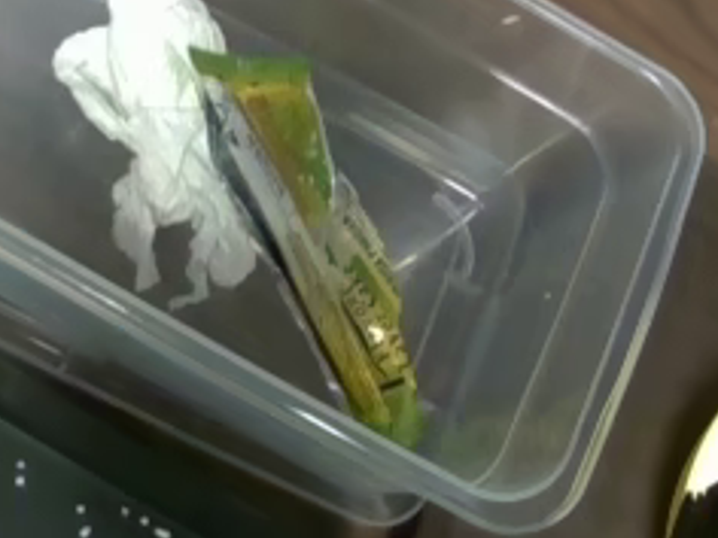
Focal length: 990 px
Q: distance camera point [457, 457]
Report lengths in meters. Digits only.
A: 0.285
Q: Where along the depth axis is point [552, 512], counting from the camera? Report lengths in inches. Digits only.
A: 9.1
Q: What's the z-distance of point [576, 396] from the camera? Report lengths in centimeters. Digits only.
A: 24.7
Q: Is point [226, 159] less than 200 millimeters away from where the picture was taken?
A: No.
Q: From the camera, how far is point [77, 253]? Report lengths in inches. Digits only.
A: 12.4
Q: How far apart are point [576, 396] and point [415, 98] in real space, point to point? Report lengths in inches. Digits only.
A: 5.3
